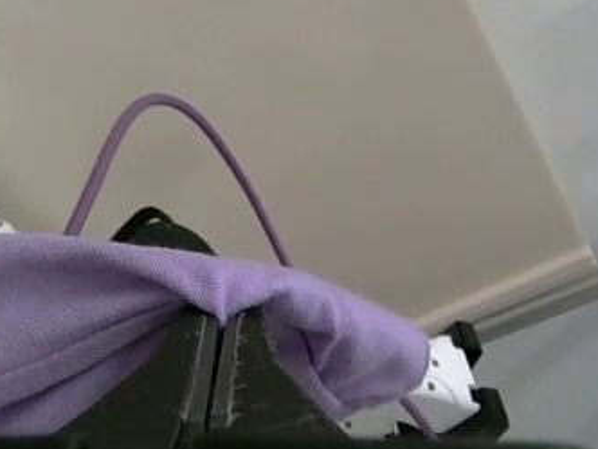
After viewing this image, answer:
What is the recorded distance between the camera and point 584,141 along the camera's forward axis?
0.860 metres

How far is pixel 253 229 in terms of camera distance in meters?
0.808

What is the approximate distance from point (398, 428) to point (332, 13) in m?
0.370

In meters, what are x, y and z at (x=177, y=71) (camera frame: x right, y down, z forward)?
(-0.119, -0.149, 0.686)

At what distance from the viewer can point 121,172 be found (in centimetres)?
76.2

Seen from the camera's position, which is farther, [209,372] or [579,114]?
[579,114]

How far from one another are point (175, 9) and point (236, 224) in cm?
25.3

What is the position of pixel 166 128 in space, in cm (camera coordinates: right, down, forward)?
(-13.8, -9.9, 73.2)

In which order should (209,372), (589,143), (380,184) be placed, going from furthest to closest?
(589,143) → (380,184) → (209,372)

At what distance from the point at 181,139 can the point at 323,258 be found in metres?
0.211

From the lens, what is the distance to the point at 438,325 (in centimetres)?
85.5

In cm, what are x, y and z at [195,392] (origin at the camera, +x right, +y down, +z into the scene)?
(-1.4, 2.2, 9.3)

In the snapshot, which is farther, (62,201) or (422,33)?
(62,201)

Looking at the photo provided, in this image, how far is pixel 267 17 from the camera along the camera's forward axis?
2.150 feet

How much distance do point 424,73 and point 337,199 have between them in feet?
0.533

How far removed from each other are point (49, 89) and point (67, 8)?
88 millimetres

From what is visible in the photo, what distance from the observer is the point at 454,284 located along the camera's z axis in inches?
33.03

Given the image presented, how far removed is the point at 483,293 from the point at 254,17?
42.1 centimetres

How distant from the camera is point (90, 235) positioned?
2.647ft

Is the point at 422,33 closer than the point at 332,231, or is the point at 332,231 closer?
the point at 422,33

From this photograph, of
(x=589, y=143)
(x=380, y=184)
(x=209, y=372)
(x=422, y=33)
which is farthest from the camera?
(x=589, y=143)

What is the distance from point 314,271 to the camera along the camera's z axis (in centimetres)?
82.2

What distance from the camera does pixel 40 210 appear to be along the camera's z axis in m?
0.781
